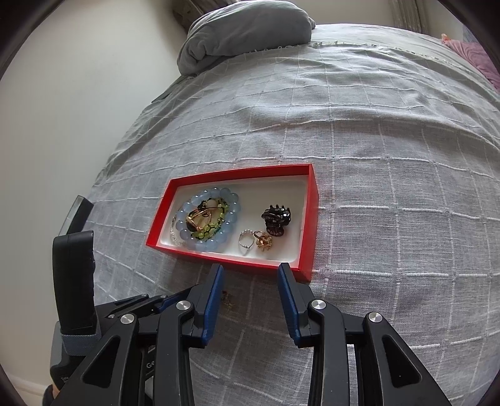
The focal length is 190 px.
Input: What's the actual width across the dark hair clip in inches? Roughly is fine. Format: JSON
Output: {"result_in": 1}
Input: the depth at the red box in inches? Roughly is fine. Format: JSON
Output: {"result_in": 7}
